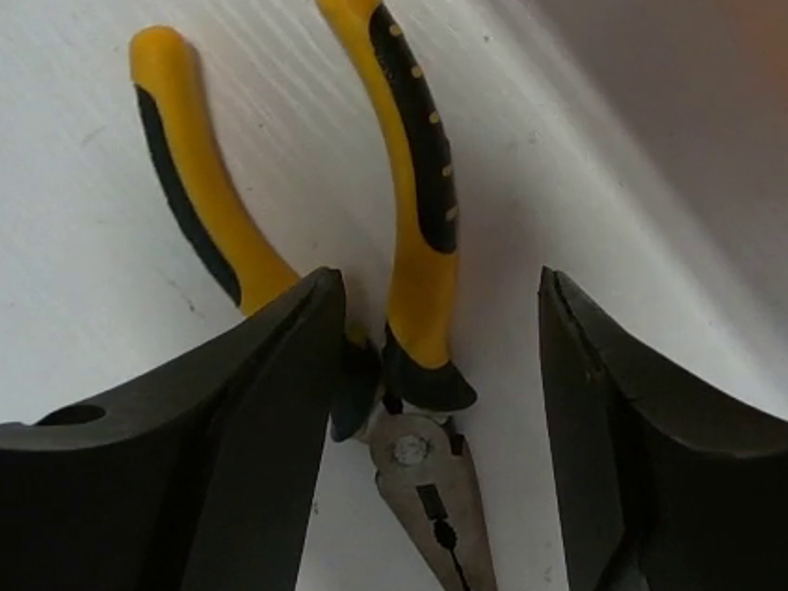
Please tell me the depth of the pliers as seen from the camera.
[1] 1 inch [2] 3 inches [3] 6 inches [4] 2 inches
3
